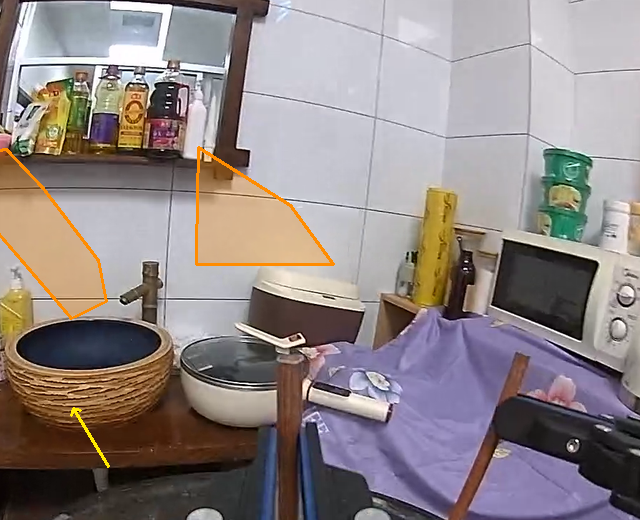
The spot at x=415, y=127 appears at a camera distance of 1.43 m.
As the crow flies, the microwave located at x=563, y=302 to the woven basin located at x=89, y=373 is 1.04 m.
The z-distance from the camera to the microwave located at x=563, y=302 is 0.93 m.
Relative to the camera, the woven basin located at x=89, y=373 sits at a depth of 0.70 m.
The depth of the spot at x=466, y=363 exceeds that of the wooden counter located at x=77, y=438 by 0.34 m.
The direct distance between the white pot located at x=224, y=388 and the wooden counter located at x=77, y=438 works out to 0.32 m.
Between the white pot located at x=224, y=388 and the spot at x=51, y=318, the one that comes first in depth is the white pot located at x=224, y=388.
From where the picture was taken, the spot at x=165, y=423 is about 0.83 m away.
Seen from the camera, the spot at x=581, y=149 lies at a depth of 1.23 m.
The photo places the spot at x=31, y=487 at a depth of 0.81 m.
